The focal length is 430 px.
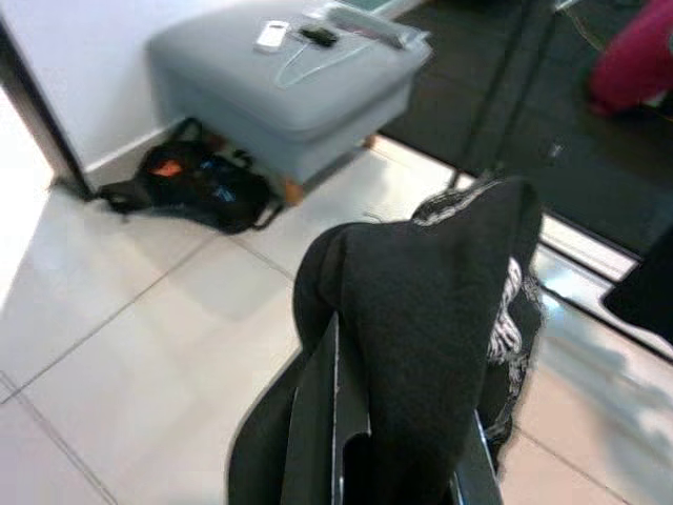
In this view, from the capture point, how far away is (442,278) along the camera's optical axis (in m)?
0.085

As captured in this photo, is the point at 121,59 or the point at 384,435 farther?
the point at 121,59

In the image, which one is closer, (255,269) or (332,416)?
(332,416)

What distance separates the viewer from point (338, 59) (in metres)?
0.994

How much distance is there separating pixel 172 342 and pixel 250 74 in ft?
1.960

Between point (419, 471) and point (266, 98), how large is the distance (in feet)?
3.010

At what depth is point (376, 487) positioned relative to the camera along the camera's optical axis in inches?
2.66

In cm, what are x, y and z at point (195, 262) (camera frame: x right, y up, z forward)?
(-35.5, -2.6, 105.2)

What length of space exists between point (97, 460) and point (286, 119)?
28.99 inches

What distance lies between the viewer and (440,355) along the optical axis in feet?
0.240

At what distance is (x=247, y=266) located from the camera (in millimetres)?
1059

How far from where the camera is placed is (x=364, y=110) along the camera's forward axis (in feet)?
3.525

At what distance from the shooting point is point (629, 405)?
90.0 centimetres

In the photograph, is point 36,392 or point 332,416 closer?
point 332,416

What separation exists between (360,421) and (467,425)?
0.056 ft

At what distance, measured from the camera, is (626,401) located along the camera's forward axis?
90.4cm

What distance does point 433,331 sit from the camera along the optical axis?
76 millimetres

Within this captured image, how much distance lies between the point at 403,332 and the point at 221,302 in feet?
3.148

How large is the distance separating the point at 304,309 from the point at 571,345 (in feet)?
3.406

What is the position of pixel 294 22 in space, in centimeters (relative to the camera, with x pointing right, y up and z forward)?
(-11.5, 57.7, 108.4)

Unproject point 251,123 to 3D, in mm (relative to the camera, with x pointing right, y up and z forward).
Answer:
(-196, 283, 954)
